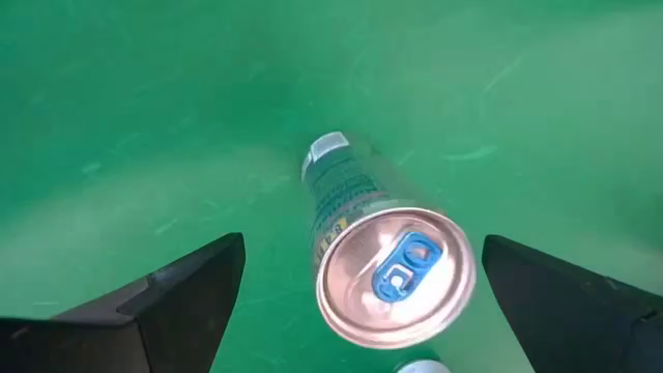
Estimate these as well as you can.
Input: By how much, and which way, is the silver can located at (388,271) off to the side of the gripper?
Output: It's 0.8 cm right.
